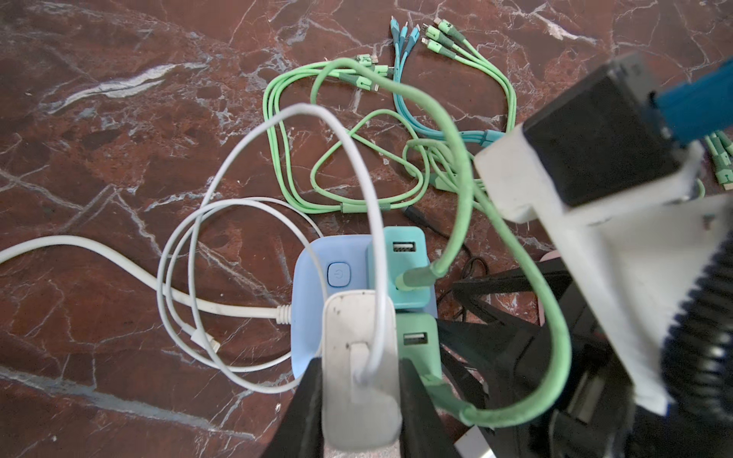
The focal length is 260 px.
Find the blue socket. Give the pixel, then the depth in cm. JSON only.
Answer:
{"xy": [307, 293], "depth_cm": 16.7}

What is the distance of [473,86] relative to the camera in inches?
10.69

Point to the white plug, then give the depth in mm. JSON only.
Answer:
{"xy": [357, 341], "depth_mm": 88}

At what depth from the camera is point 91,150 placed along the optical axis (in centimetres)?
20.3

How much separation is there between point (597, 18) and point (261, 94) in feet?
1.39

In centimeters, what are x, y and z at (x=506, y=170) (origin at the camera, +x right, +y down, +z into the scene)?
(4.9, -1.9, 8.9)

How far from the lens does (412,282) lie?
120mm

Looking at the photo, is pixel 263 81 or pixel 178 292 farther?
pixel 263 81

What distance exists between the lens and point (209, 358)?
0.18 m

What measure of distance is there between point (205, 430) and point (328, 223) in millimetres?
155

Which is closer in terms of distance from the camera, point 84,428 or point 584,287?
point 584,287

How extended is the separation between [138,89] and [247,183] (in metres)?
0.12

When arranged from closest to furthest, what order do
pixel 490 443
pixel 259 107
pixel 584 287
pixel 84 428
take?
pixel 584 287 → pixel 490 443 → pixel 84 428 → pixel 259 107

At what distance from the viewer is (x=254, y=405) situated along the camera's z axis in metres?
0.18

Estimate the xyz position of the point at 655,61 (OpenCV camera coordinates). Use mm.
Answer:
(363, -194, 321)

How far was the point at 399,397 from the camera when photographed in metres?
0.08

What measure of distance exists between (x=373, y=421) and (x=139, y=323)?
0.616 feet

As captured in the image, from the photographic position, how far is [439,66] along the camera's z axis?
27.2 cm

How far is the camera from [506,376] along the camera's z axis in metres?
0.09
